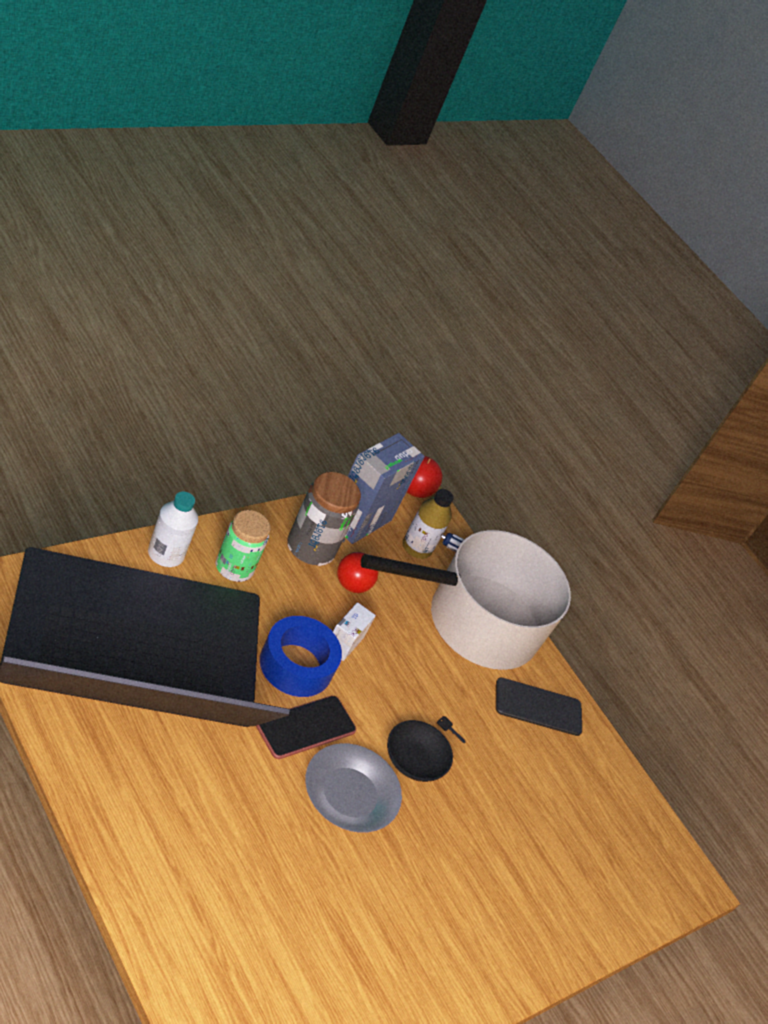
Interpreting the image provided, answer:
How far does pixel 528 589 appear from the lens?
227.0 cm

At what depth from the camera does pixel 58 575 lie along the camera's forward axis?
1977 mm

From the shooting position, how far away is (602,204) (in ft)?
16.342

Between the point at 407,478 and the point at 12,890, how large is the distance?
1062 mm

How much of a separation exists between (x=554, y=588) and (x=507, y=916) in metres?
0.572

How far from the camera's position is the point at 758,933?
296.8cm

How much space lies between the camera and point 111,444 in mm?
3301

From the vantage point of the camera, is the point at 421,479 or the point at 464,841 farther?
the point at 421,479

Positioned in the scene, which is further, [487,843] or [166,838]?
[487,843]

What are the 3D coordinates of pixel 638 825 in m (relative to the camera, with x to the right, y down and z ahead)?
(0.387, 0.477, 2.048)

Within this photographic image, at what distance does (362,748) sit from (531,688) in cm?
34.2

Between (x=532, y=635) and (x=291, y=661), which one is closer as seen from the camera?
(x=291, y=661)

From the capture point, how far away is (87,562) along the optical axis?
2012 millimetres

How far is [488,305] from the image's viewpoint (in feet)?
14.022

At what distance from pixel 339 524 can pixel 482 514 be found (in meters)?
1.519

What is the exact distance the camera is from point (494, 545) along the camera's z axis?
2.236 meters

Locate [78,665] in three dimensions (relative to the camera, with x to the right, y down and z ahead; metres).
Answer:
(-0.427, 0.215, 1.884)
